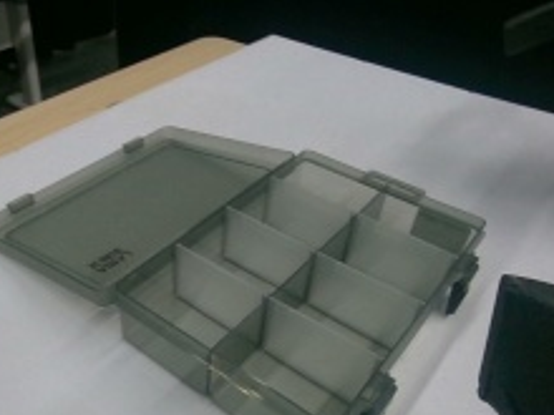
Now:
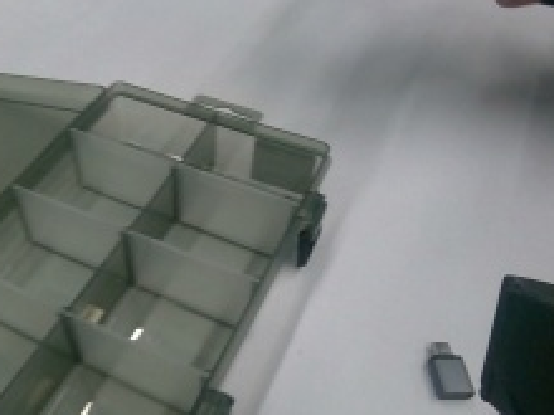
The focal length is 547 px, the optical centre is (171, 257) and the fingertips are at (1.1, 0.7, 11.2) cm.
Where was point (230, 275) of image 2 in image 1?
[399, 297]
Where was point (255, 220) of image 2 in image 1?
[414, 270]
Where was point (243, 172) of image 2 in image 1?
[405, 232]
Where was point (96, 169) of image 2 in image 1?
[282, 212]
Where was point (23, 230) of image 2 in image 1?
[221, 245]
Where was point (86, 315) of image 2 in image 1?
[282, 304]
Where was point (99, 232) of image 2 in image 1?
[290, 251]
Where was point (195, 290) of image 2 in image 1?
[360, 312]
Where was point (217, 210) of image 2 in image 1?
[382, 257]
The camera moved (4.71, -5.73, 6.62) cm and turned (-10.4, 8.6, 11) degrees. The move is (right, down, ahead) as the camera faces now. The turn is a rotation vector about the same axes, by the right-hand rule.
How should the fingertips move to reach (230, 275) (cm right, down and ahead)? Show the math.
Same point in image 1: (399, 297)
Lens distortion: small
With the camera's turn undone = (399, 297) rotated by (10.4, -8.6, -11) degrees = (304, 163)
Shift in y = 163 - 275 = -112 px
Pixels from centre = 163 - 257 = -94 px
Depth = (focal length * move down - pixels from centre * move ahead) / shift = (547 * (-5.73) - (-94) * 6.62) / (-112) = (-3134.31 - (-622.28)) / (-112) = -2512.03 / (-112) = 22.4 cm
Right of the camera = (x - centre x) * depth / focal length = (230 - 171) * 22.4 / 547 = 2.4 cm
Down from the camera = (y - centre y) * depth / focal length = (275 - 257) * 22.4 / 547 = 0.7 cm
From the fingertips = (right, down, depth) - fingertips = (2.4, 0.7, 22.4) - (1.1, 0.7, 11.2) = (1.3, 0.0, 11.2) cm
Would the fingertips close on that exact spot? no
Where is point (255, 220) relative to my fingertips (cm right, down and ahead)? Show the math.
Same point in image 1: (414, 270)
Lens distortion: small
With the camera's turn undone = (414, 270) rotated by (10.4, -8.6, -11) degrees = (314, 135)
Shift in y = 135 - 220 = -85 px
Pixels from centre = 135 - 257 = -122 px
Depth = (focal length * move down - pixels from centre * move ahead) / shift = (547 * (-5.73) - (-122) * 6.62) / (-85) = (-3134.31 - (-807.64)) / (-85) = -2326.67 / (-85) = 27.4 cm
Right of the camera = (x - centre x) * depth / focal length = (255 - 171) * 27.4 / 547 = 4.2 cm
Down from the camera = (y - centre y) * depth / focal length = (220 - 257) * 27.4 / 547 = -1.9 cm
From the fingertips = (right, down, depth) - fingertips = (4.2, -1.9, 27.4) - (1.1, 0.7, 11.2) = (3.1, -2.6, 16.2) cm
Would the fingertips close on that exact spot? no
